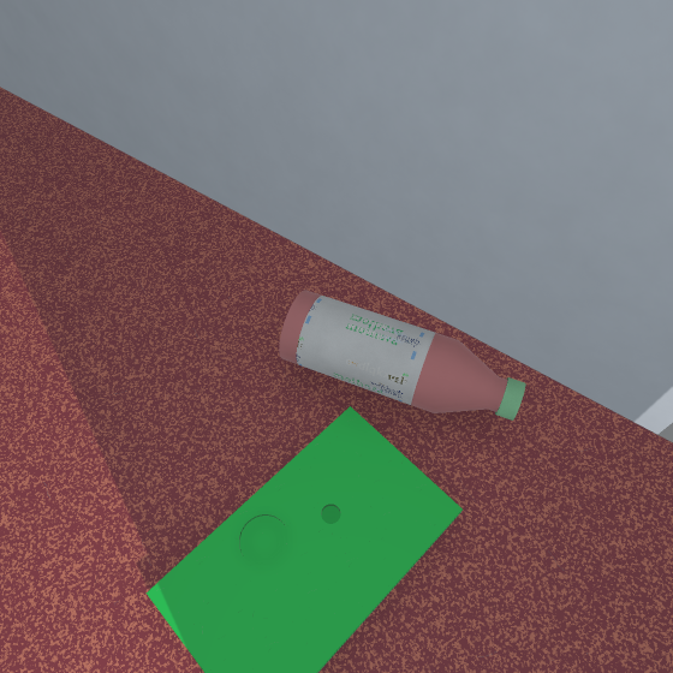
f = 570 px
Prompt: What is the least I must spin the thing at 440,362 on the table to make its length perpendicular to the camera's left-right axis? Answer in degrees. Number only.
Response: 66

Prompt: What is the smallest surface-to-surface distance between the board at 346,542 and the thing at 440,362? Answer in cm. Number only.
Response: 1.7

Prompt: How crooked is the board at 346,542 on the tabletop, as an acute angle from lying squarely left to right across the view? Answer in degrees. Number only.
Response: 44

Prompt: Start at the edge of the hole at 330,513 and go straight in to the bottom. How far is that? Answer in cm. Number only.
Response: 0.5

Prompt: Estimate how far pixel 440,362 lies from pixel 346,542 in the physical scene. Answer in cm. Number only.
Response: 14.3

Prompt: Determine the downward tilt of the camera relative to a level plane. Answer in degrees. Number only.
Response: 58

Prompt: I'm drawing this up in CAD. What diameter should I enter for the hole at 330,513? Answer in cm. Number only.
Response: 1.4

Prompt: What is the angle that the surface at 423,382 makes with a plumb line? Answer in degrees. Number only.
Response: 42

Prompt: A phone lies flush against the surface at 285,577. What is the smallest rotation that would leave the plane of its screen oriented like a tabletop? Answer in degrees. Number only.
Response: 0

